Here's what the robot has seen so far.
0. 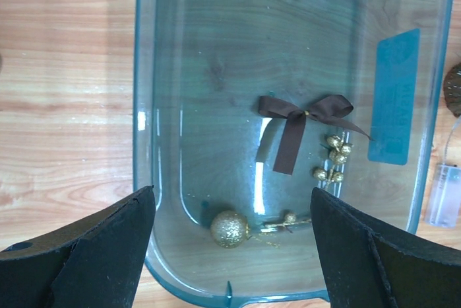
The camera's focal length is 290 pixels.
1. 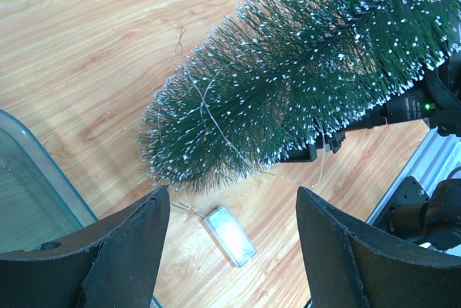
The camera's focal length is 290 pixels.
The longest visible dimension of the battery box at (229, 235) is eight centimetres.
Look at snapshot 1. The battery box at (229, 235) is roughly four centimetres across.
